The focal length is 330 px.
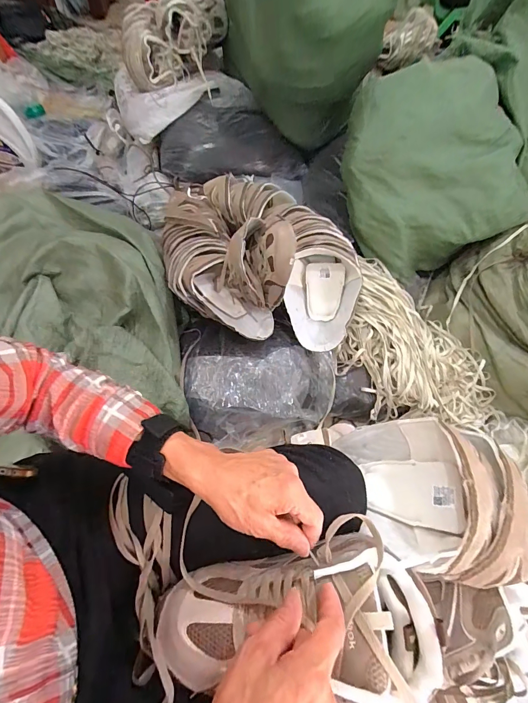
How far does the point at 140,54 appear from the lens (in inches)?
36.09

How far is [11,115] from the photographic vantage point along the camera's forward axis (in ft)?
3.557

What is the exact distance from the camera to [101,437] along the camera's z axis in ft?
0.970

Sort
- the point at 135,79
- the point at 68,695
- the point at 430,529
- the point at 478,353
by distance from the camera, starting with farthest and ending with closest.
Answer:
the point at 135,79 > the point at 478,353 > the point at 430,529 > the point at 68,695

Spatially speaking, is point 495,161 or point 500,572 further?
point 495,161

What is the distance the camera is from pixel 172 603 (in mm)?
313

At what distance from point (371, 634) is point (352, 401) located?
57.2 centimetres

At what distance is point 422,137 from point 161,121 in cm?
78.4

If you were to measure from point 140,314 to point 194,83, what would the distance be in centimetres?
84.1

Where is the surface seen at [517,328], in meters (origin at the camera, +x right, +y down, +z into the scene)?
(0.582, -0.053, 0.765)

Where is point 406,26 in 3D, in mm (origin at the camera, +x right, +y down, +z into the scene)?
(679, -1546, 1587)

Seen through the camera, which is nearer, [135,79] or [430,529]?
[430,529]

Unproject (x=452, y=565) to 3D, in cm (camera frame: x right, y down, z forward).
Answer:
(18.2, 20.6, 32.2)

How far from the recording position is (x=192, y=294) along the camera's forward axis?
672mm

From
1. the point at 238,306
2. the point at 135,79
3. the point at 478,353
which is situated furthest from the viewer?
the point at 135,79

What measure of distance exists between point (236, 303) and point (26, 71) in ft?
3.896

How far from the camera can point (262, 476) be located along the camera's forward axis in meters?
0.286

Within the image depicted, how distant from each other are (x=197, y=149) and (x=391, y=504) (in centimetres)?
109.5

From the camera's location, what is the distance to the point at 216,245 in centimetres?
75.1

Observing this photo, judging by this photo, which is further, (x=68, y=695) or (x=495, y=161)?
(x=495, y=161)

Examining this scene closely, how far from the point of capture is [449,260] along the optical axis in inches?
37.93

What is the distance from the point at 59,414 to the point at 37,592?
5.13 inches

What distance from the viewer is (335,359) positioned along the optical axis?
0.802 metres
